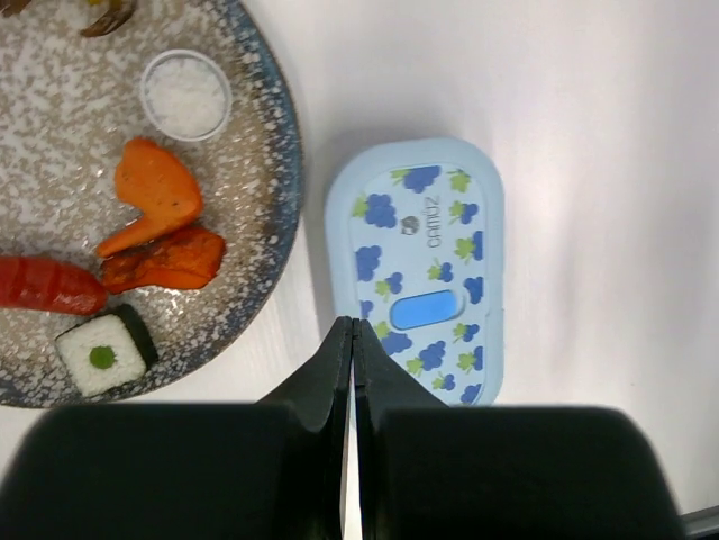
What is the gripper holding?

The gripper doesn't appear to be holding anything.

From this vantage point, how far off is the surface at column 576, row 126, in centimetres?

28.8

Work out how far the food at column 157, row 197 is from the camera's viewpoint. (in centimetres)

22.5

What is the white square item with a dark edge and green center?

A piece of sushi

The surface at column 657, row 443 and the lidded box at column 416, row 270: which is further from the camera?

surface at column 657, row 443

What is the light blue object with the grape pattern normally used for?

Storing or carrying food

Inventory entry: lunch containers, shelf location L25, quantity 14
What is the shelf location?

L25

